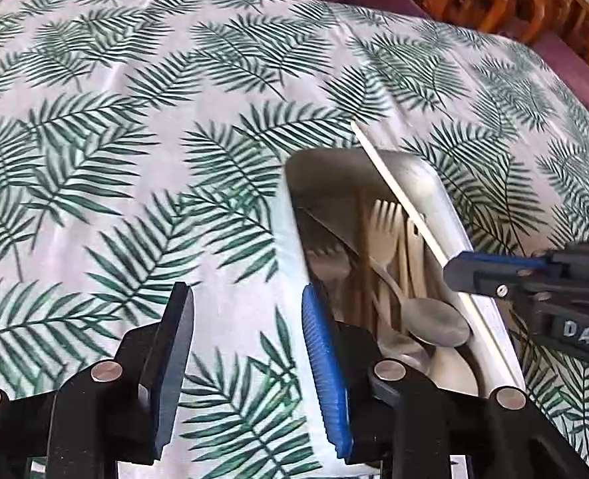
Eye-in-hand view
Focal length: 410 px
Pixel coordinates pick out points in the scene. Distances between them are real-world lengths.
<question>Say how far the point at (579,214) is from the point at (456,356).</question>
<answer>Best guess: 0.305 metres.</answer>
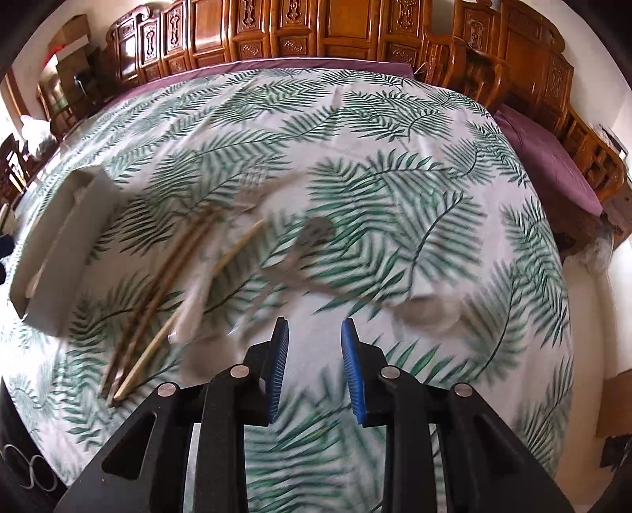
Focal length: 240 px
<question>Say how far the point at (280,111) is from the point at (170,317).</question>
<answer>Best guess: 0.295 metres.</answer>
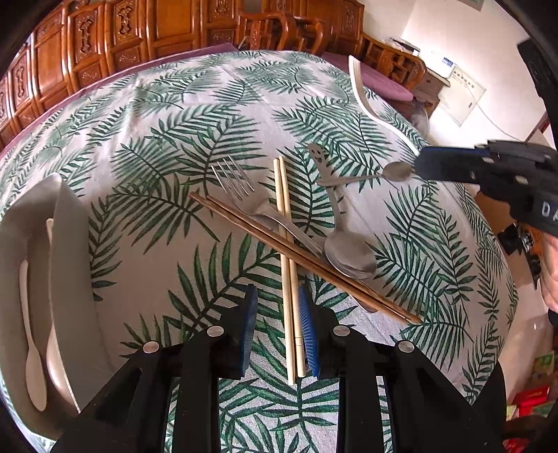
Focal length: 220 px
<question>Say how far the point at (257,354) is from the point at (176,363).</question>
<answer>Best guess: 0.074 metres.</answer>
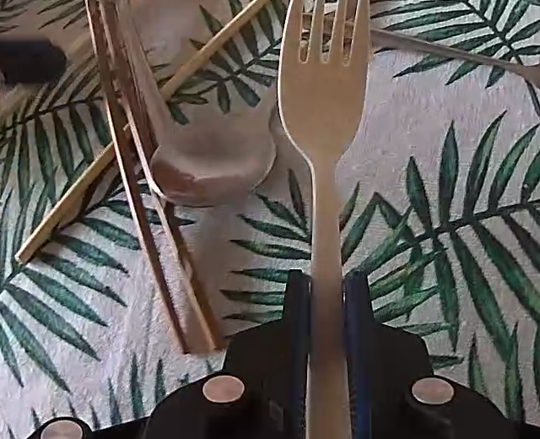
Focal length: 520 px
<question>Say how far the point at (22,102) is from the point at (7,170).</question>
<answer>Best guess: 0.040 metres.</answer>
